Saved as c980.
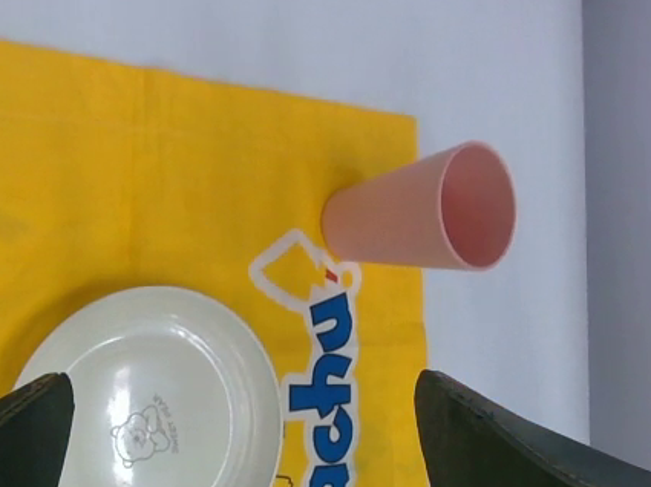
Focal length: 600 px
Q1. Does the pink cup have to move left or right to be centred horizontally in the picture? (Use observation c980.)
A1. left

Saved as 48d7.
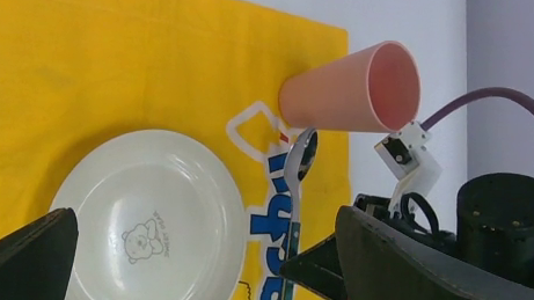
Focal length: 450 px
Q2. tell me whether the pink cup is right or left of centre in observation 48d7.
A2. right

